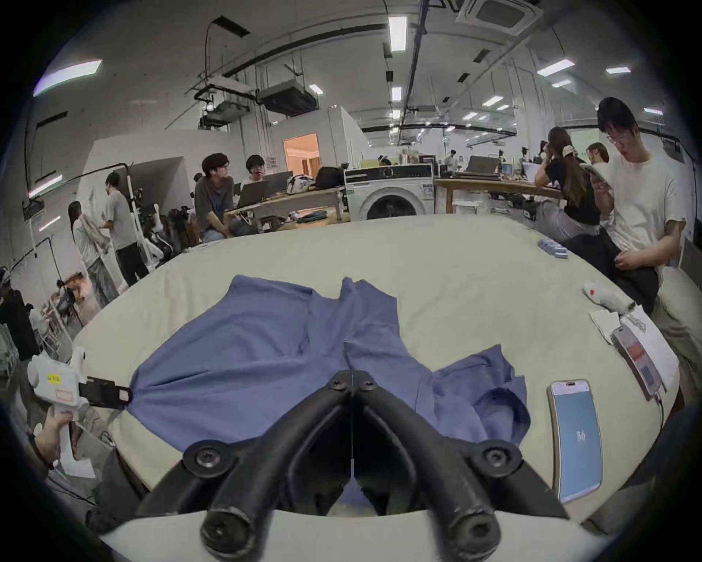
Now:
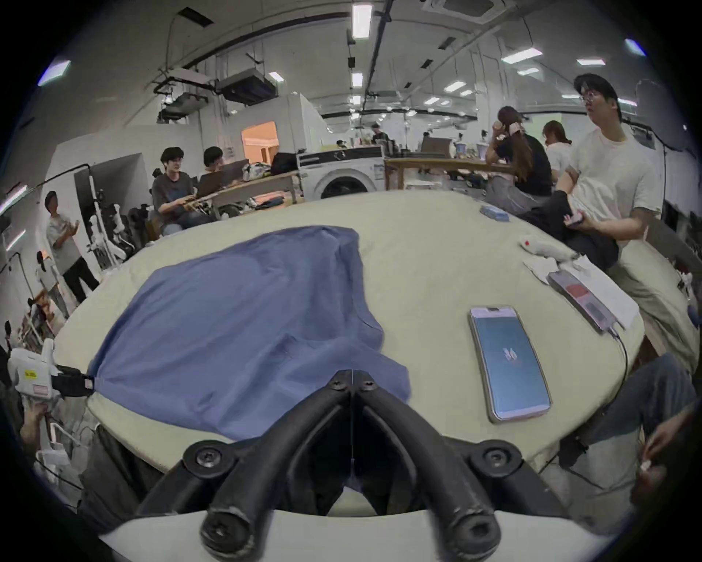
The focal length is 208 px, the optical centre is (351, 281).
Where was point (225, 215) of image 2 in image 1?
[267, 225]
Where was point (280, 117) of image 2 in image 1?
[321, 129]
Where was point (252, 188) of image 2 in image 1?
[296, 201]
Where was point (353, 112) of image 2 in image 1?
[393, 126]
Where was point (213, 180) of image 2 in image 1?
[256, 191]
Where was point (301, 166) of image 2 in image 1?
[347, 182]
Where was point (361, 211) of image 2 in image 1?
[413, 237]
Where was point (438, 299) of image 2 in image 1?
[519, 370]
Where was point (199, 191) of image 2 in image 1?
[241, 200]
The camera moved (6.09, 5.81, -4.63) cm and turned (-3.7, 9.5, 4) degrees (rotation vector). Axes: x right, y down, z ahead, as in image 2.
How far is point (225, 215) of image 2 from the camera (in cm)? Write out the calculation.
In image 1: (267, 225)
Lens distortion: too large to triangulate
Depth ≈ 174.2 cm
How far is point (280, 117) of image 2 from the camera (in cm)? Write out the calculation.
In image 1: (321, 129)
Lens distortion: too large to triangulate
Depth ≈ 451.4 cm
